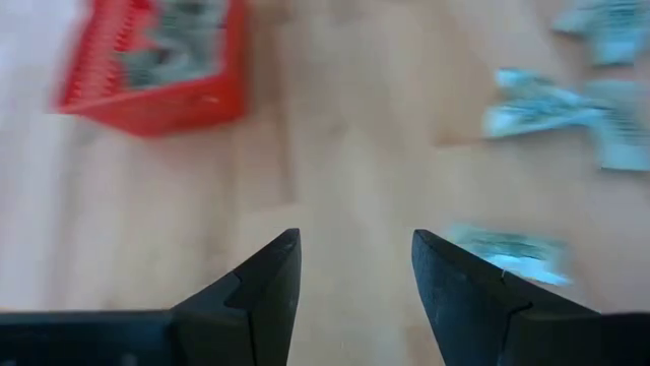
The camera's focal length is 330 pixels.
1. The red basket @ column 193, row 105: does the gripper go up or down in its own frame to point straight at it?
Up
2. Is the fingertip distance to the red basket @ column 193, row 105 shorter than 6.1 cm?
No
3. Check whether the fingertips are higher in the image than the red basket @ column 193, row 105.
No
